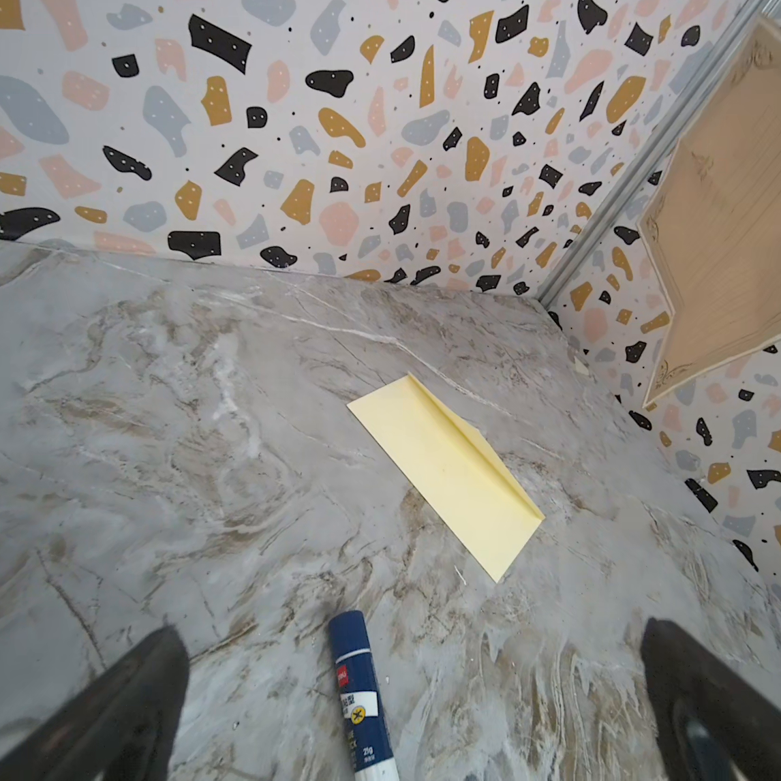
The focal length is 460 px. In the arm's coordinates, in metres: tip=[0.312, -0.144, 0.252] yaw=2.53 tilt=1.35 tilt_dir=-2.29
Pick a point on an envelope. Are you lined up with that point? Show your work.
Envelope: at (443, 469)
Where the gripper would land, going straight down: below the image
Offset right in the image ≈ 0.150 m
Offset up in the image ≈ 0.279 m
Image right, in the arm's axes = (cos(yaw), sin(yaw)) = (cos(2.53), sin(2.53)) = (-0.819, 0.574)
Image up, in the arm's axes = (-sin(yaw), cos(yaw)) = (-0.574, -0.819)
Move = offset right * image right + offset up * image up = 0.150 * (-0.819, 0.574) + 0.279 * (-0.574, -0.819) = (-0.283, -0.142) m
Goal = tip + move = (0.312, -0.144) + (-0.283, -0.142) = (0.029, -0.286) m
Length of the move = sqrt((-0.283)^2 + (-0.142)^2) = 0.317 m
Lined up (within 0.02 m)? 0.317 >= 0.02, so no
